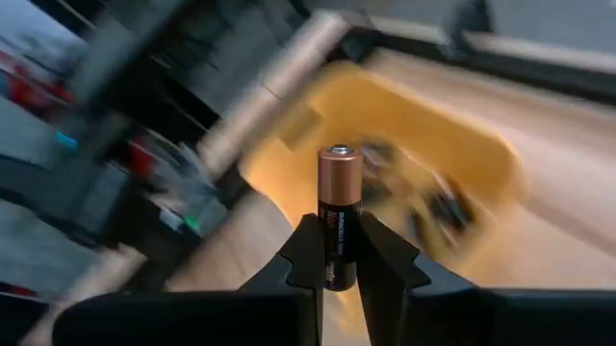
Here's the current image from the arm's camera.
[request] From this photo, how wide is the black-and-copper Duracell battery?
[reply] about 0.5 in
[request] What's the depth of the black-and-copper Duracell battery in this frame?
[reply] about 3.6 in
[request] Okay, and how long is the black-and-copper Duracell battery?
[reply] about 1.8 in
